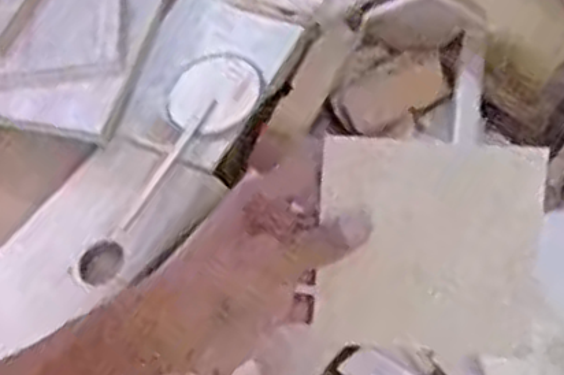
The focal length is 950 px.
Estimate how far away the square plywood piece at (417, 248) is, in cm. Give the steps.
Opposite edges: (319, 216), (544, 216)
Real span: about 12.5 cm
Apparent span = 544 - 319 = 225 px
Distance = focal length * real span / apparent span = 950 * 12.5 / 225 = 52.8 cm
